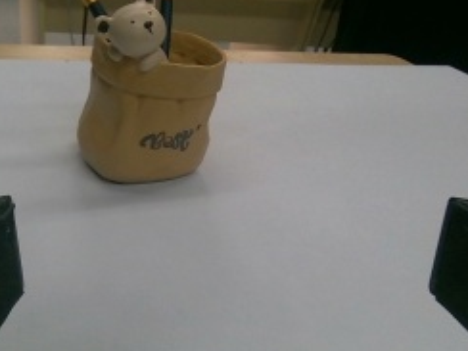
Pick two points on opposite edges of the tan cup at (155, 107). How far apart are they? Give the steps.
True size ≈ 7.2 cm
Opposite edges: (88, 95), (209, 118)
Size in pixels = √((209 - 88)² + (118 - 95)²) = 123 px
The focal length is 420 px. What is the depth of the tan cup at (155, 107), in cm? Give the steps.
Distance from the camera = focal length · true size / size in pixels = 420 · 7.2 / 123 = 24.6 cm
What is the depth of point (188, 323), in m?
0.187
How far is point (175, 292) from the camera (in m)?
0.200
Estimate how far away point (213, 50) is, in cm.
25.8
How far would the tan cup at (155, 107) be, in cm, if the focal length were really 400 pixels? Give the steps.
Distance from the camera = focal length · true size / size in pixels = 400 · 7.2 / 123 = 23.4 cm
